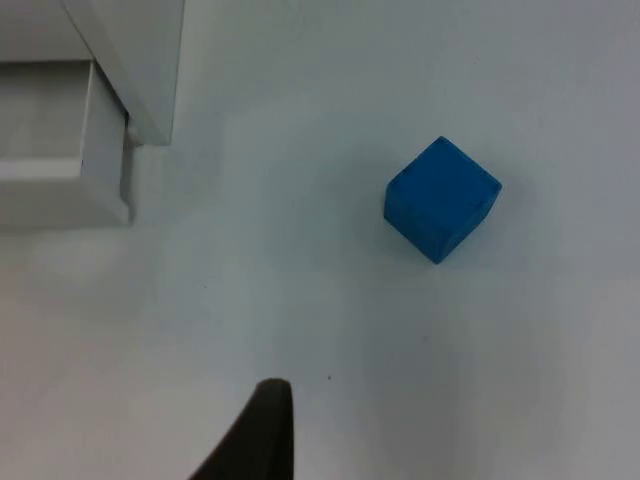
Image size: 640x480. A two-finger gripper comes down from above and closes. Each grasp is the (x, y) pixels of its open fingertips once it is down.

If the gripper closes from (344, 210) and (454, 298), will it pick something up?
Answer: No

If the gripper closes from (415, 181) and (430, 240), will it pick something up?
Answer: No

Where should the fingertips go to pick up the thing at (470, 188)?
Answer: [[415, 147], [478, 260]]

